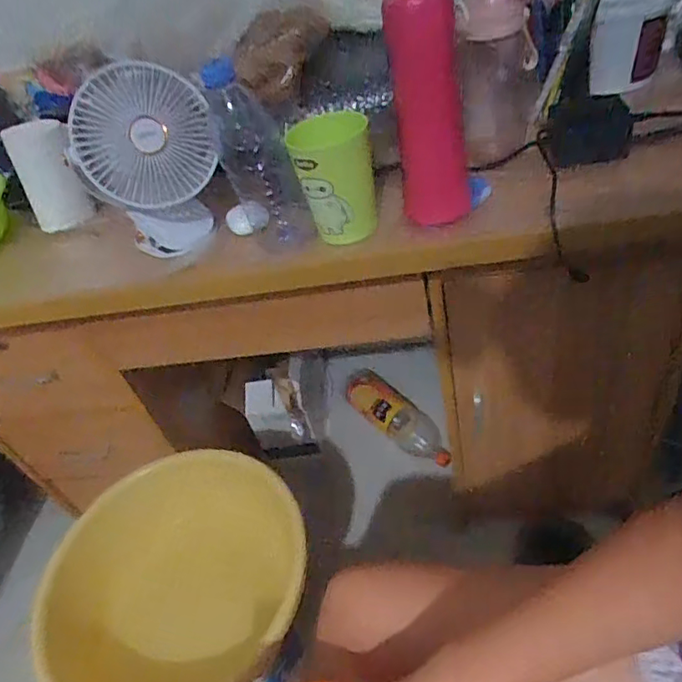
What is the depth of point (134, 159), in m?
0.56
